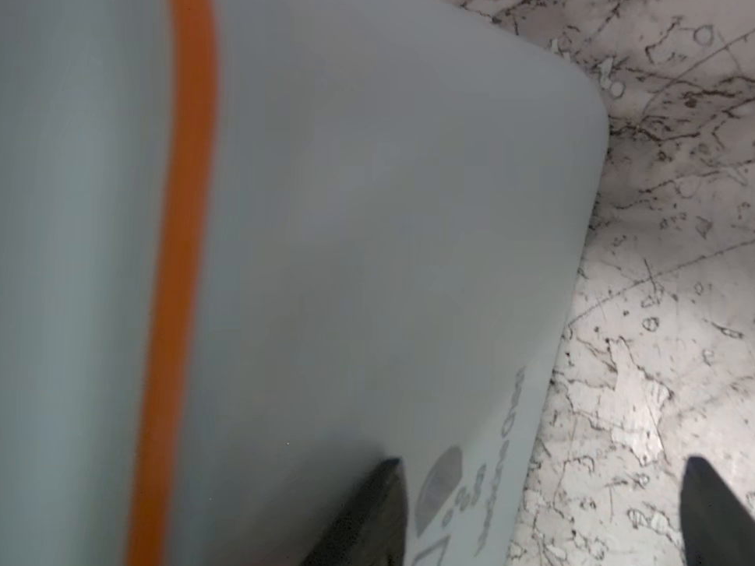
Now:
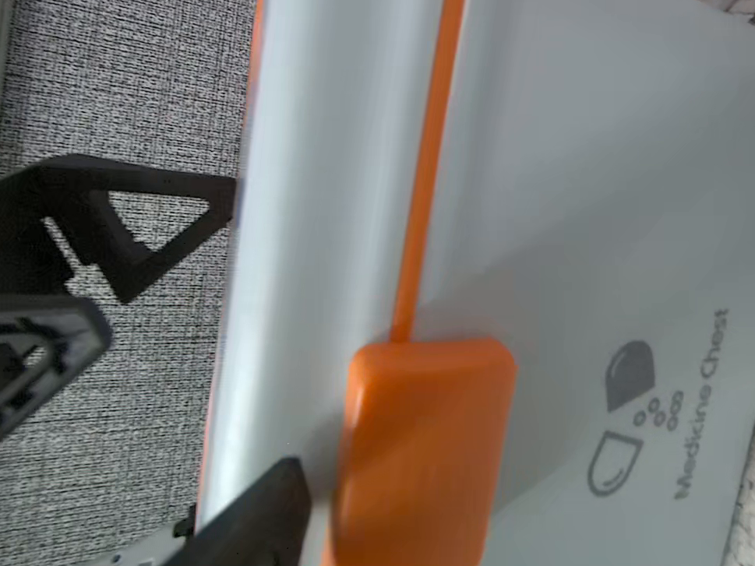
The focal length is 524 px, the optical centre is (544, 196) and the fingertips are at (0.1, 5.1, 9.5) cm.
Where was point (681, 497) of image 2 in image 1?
[480, 550]
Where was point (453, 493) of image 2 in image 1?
out of view
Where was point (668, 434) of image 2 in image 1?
[471, 510]
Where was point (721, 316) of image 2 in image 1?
[520, 375]
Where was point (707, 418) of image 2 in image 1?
[504, 468]
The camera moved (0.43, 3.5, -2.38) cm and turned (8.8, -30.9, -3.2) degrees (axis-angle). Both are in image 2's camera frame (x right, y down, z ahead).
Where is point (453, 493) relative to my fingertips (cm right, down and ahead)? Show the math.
Same point in image 1: out of view, so can't triangulate
Depth by eye ≈ 10.1 cm
Right of the camera ≈ -1.7 cm
Down from the camera ≈ 5.4 cm
Offset = (right, down, depth) − fingertips = (-1.7, 5.4, 10.1) − (0.1, 5.1, 9.5) = (-1.8, 0.3, 0.6) cm
Between the fingers? yes
